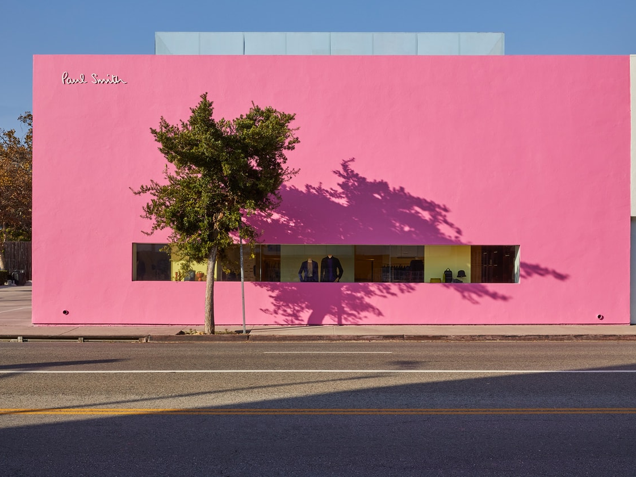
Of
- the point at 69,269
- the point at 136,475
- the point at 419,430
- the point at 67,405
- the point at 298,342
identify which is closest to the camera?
the point at 136,475

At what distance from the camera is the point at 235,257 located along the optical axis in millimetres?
17818

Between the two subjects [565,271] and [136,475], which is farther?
[565,271]

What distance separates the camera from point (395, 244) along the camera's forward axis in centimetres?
1792

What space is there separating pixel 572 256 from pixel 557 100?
447cm

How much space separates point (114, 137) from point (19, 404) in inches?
449

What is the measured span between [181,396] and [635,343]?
11.1 m

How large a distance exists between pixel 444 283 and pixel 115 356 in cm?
957

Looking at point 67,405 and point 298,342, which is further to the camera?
point 298,342

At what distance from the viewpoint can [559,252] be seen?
58.4ft

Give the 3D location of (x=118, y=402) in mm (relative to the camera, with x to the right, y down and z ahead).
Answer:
(-2487, 2054, 7770)

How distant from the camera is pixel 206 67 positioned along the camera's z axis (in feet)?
58.3

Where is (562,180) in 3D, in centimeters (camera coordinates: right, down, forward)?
(700, -167, 1786)

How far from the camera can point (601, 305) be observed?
58.3 feet

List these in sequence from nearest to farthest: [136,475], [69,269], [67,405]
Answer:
1. [136,475]
2. [67,405]
3. [69,269]

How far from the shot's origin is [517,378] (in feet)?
30.7

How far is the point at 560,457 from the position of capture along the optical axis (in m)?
5.67

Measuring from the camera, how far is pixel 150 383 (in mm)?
9114

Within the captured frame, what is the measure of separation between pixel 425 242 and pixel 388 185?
194 cm

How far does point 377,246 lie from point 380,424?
1144 centimetres

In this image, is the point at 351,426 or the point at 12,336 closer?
the point at 351,426

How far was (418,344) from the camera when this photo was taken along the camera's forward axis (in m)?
14.2

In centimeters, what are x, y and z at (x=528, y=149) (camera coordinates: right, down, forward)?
(604, -256, 1786)
